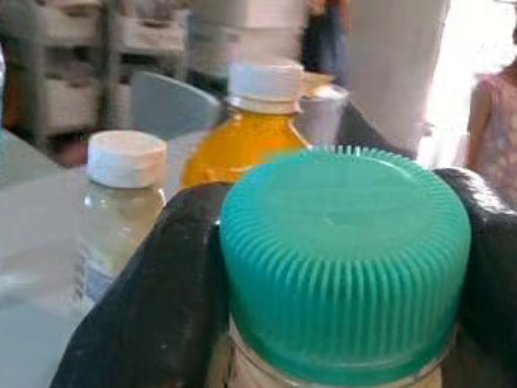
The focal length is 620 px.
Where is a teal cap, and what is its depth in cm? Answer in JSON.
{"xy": [347, 240], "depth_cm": 7.0}
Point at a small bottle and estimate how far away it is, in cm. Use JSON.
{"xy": [126, 159], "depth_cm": 30.9}
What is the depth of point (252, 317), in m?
0.07
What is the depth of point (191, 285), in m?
0.07
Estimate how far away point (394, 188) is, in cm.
7.9
